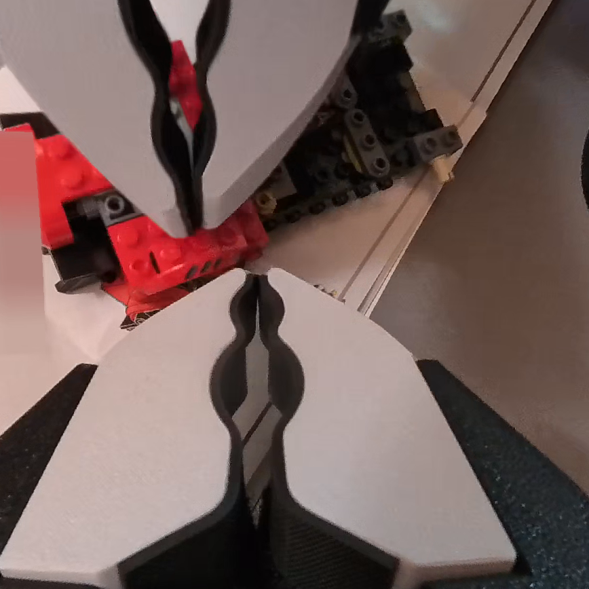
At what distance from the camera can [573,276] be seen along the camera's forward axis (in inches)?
7.82

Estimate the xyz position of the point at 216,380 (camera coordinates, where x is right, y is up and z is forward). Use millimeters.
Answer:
(-14, -15, 91)

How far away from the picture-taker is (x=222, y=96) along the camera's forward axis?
97 mm

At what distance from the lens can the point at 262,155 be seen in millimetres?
108

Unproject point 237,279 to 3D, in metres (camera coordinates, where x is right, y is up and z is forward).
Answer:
(-0.013, 0.003, 0.119)

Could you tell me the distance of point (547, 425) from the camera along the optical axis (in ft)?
0.59

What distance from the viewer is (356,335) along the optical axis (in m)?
0.10

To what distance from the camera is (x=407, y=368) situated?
0.10 meters

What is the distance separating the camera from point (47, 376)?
0.14m

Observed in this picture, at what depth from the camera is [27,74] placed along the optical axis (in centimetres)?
8.8

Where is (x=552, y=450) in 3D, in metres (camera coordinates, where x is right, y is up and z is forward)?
(0.080, -0.049, 0.177)

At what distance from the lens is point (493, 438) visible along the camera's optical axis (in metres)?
0.08
